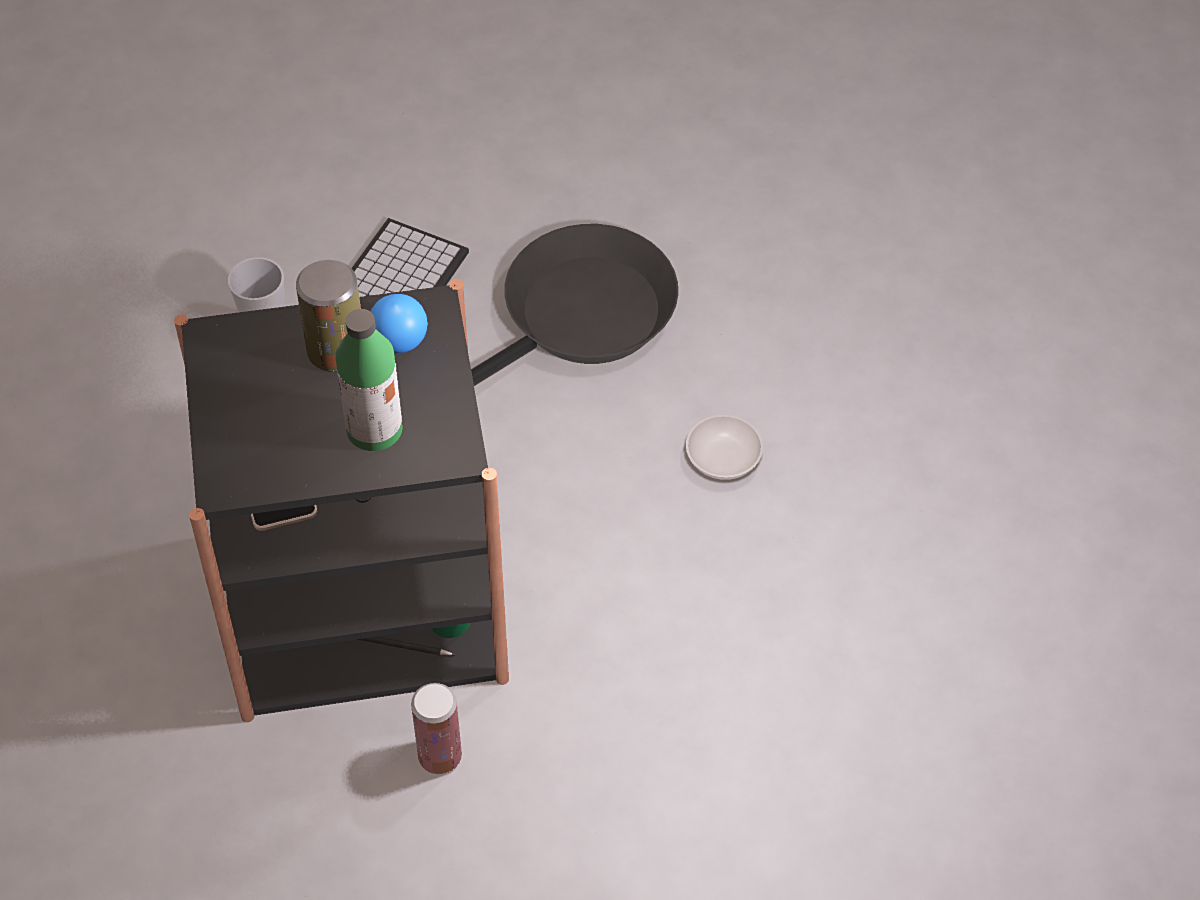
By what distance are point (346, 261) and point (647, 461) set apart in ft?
1.792

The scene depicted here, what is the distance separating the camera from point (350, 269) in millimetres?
2447

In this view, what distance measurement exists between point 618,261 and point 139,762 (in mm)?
983

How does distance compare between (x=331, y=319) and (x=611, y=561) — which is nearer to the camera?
(x=331, y=319)

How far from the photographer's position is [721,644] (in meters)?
2.821

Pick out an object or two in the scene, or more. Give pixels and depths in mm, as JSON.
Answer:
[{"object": "bowl", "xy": [724, 446], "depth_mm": 2996}]

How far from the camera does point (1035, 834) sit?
2668mm

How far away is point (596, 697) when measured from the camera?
109.28 inches

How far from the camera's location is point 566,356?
3051 millimetres

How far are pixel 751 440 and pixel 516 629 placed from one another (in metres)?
0.417

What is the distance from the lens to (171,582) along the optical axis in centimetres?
287.3

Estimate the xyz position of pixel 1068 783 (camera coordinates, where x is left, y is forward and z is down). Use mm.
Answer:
(-562, 2708, 400)

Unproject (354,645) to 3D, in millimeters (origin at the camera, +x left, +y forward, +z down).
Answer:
(305, 2803, 243)

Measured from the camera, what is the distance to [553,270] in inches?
125.00

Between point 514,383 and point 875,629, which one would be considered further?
point 514,383

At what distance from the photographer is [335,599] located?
267.5 centimetres

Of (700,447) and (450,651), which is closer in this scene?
(450,651)

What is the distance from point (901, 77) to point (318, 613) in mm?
1320
